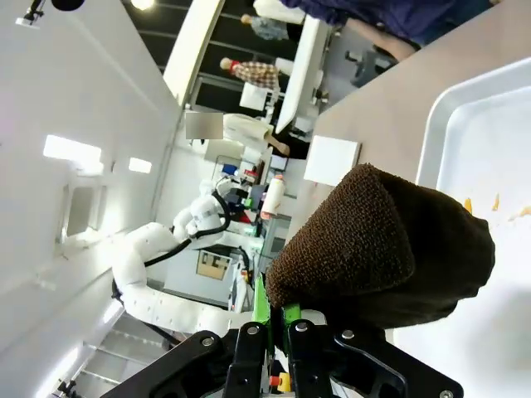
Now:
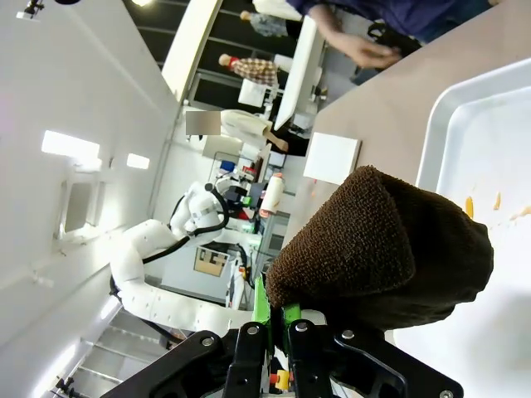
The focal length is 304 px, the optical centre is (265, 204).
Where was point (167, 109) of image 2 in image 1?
[168, 112]
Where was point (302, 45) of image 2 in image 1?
[303, 48]
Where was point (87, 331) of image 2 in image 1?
[90, 335]
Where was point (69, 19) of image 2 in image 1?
[70, 24]
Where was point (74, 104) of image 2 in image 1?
[75, 108]
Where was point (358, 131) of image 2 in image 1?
[358, 134]
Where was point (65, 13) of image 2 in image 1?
[66, 19]
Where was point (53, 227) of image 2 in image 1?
[55, 231]
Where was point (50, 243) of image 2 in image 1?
[52, 247]
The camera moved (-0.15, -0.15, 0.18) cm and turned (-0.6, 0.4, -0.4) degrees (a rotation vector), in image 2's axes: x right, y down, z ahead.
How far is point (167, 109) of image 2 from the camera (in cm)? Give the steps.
Same point in image 1: (168, 112)
Lens distortion: too large to triangulate
Depth ≈ 444.8 cm
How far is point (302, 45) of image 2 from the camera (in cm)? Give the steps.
Same point in image 1: (303, 48)
Lens distortion: too large to triangulate
Depth ≈ 188.9 cm
